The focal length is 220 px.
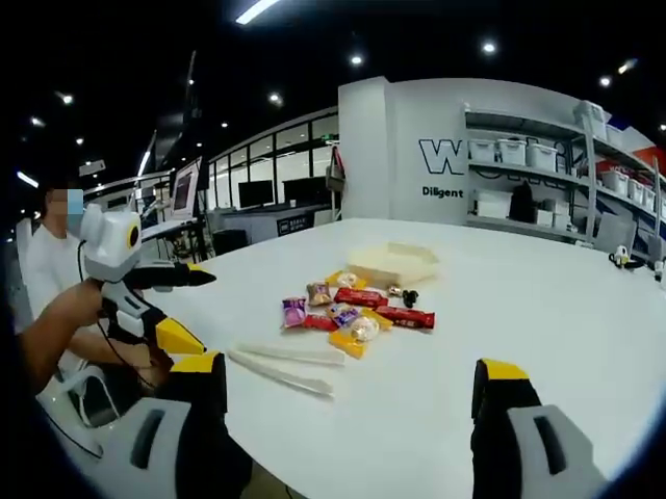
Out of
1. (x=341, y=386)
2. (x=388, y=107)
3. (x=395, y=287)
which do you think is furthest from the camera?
(x=388, y=107)

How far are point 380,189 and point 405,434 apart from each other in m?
2.70

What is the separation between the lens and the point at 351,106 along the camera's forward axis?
2.43 m

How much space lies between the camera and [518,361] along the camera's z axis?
0.589 ft

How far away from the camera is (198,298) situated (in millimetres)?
364

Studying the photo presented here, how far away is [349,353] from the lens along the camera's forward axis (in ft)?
0.78

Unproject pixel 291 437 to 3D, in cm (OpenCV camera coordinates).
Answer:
(-4.4, 14.4, 13.4)

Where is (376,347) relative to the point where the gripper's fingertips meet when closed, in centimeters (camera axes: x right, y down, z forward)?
(2.6, 4.7, 11.8)

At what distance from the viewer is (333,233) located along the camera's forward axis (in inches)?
35.32

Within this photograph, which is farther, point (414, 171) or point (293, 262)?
point (414, 171)

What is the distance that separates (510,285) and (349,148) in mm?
2746

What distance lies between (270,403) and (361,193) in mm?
2758

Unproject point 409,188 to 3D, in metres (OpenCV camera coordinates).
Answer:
(0.827, -0.936, 2.637)

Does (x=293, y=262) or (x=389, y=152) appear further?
(x=389, y=152)

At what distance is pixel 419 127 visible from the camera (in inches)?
91.29

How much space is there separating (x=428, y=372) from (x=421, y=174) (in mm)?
2757

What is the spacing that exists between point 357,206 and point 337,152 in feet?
2.55

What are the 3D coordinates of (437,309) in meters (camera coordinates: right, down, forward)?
(0.144, 0.075, 0.316)

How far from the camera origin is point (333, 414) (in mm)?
159

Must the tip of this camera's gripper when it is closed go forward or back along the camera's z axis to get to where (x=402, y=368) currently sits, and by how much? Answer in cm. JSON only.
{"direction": "forward", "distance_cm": 8.1}

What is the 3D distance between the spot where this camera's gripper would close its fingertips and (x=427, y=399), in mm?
105

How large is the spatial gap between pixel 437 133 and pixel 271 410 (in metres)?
2.98

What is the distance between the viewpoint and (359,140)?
2.52 meters

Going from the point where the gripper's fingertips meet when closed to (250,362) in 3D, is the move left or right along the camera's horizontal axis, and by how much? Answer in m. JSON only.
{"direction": "left", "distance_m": 0.121}

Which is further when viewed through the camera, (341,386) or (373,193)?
(373,193)

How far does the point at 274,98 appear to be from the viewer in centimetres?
279.4

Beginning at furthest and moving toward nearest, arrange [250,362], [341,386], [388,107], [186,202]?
[388,107] → [186,202] → [250,362] → [341,386]
